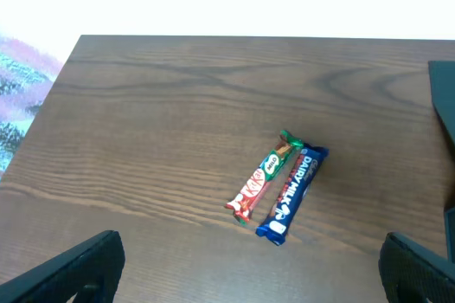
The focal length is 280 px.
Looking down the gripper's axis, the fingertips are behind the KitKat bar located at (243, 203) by 23.2 cm.
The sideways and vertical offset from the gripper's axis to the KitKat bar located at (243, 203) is 0.7 cm to the left and 16.0 cm down.
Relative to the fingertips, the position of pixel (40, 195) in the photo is higher.
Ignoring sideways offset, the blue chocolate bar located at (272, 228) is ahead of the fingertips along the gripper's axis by 20.1 cm.
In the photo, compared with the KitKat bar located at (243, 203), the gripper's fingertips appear lower.
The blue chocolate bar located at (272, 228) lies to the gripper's right.
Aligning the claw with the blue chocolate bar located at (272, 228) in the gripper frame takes 3.1 cm to the right and 17.5 cm down.
